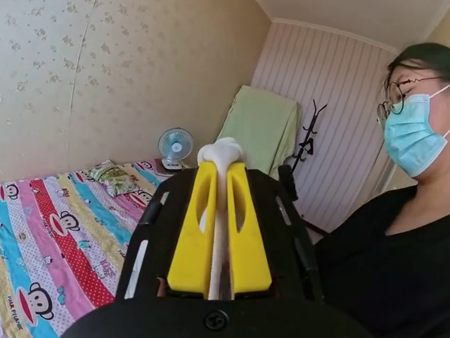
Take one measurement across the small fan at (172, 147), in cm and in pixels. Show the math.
Real span ≈ 30.3 cm
Edges: (159, 140), (187, 156)
Span in pixels = √((187 − 159)² + (156 − 140)²) = 32 px
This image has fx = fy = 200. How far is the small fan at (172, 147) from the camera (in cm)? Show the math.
Distance = focal length × real span / span in pixels = 200 × 30.3 / 32 = 189.4 cm
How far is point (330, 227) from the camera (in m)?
2.538
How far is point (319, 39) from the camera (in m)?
2.173
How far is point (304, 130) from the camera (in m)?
2.462
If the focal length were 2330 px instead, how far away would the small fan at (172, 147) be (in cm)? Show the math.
Distance = focal length × real span / span in pixels = 2330 × 30.3 / 32 = 2206.2 cm
